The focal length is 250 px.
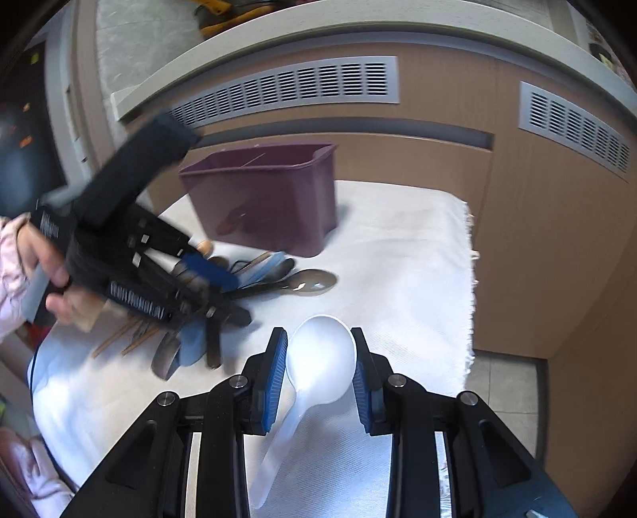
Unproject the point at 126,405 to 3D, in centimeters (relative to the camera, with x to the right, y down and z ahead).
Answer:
(-16.9, 11.9, 14.3)

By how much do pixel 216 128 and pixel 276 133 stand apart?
0.145m

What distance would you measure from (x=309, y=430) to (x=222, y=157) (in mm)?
333

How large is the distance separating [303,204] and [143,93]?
60.7 centimetres

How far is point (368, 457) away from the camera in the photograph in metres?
0.110

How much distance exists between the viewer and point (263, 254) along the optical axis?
0.271 m

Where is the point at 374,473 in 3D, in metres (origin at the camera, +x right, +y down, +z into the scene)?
(0.033, 0.116, 0.102)

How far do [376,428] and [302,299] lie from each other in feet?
0.509

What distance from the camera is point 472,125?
26.0 cm

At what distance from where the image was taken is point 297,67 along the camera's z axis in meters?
0.297

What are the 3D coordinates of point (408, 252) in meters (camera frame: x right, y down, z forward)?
(0.095, -0.019, 0.240)

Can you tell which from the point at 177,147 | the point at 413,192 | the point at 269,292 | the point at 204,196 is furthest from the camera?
the point at 413,192

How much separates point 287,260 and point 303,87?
0.971 feet

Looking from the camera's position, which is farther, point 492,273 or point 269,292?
point 492,273

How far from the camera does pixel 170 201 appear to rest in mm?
650

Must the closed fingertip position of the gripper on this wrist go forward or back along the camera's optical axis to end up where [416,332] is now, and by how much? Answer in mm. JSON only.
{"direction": "forward", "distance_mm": 41}

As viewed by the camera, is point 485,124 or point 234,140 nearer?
point 485,124

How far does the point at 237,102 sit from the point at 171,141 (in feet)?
1.289

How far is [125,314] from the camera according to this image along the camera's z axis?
0.226m

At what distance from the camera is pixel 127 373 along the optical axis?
167mm

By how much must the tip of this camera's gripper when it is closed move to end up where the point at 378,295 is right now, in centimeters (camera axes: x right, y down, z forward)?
(5.1, -1.5, 7.5)

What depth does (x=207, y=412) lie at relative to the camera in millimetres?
59

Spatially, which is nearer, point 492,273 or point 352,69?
point 352,69

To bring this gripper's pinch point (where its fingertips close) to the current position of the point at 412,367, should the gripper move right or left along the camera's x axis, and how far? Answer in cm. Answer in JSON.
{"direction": "right", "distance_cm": 6.4}

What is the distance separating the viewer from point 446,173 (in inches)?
12.88

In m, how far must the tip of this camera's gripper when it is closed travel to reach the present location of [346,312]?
0.073

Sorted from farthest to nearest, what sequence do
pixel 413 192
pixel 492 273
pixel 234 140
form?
1. pixel 234 140
2. pixel 492 273
3. pixel 413 192
